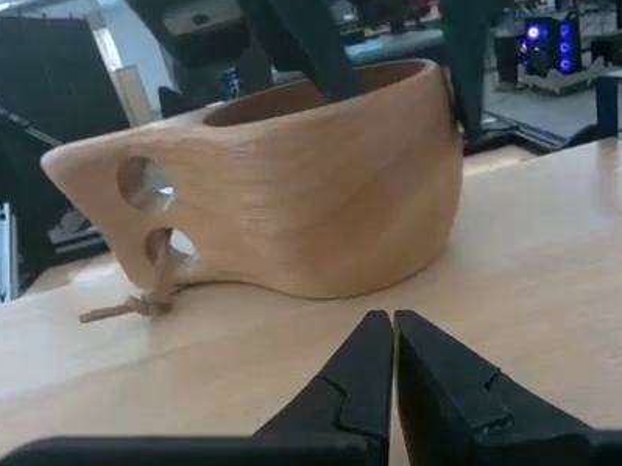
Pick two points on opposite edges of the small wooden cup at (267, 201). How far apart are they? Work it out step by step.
Actual size ~ 12.9 cm
Edges: (106, 241), (462, 155)
Size in the image = sqrt((462 - 106)**2 + (241 - 155)**2) = 366 px
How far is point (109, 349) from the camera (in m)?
0.176
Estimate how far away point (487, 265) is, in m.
0.167
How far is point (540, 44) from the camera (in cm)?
348.7
